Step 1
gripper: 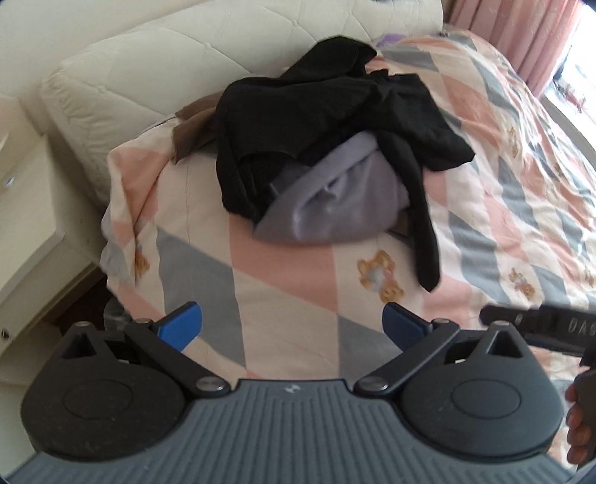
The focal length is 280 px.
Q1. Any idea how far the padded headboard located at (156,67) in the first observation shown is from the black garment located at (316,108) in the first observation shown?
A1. around 0.354 m

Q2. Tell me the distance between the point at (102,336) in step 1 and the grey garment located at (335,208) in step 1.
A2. around 0.272 m

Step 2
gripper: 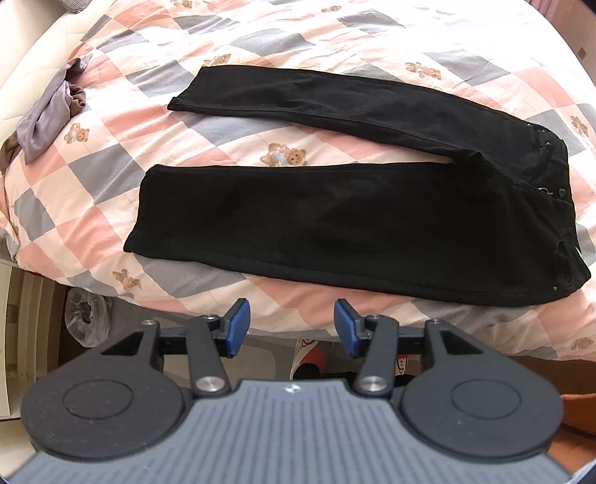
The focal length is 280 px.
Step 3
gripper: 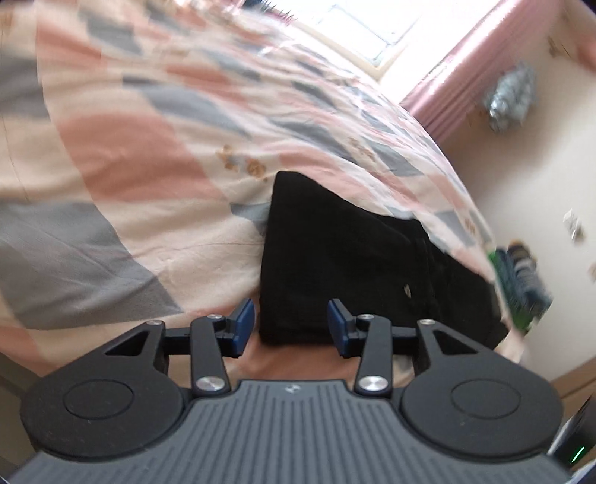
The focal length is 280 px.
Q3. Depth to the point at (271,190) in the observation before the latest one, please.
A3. around 0.388 m

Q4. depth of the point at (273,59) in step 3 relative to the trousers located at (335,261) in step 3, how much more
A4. around 0.349 m

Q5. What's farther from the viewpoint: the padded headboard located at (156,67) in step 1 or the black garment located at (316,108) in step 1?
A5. the padded headboard

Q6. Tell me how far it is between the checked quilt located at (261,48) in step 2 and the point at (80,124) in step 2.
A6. around 0.436 m

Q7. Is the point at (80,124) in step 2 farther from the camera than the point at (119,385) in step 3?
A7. yes

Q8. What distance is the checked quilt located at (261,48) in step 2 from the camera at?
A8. around 0.494 m

